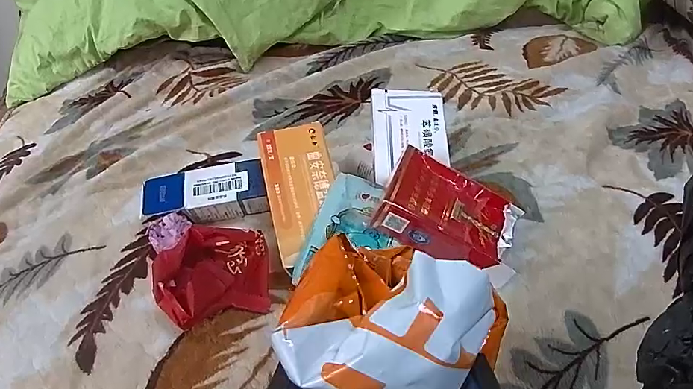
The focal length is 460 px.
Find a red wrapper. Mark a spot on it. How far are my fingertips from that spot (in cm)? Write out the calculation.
Where the fingertips would meet: pixel (383, 367), depth ≈ 13.1 cm
Red wrapper: pixel (214, 270), depth ≈ 25.3 cm
Forward = object depth − fingertip depth = 25.3 − 13.1 = 12.2 cm
Right of the fingertips ≈ -9.8 cm
Down from the fingertips ≈ -2.1 cm
Distance = √(forward² + right² + down²) = √(12.2² + (-9.8)² + (-2.1)²) = 15.8 cm
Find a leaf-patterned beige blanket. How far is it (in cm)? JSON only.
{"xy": [15, 358], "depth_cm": 22.9}
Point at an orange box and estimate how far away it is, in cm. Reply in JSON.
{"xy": [297, 169], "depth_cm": 29.4}
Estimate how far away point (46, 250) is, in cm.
30.9
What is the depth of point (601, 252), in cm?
28.3
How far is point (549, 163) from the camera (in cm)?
36.2
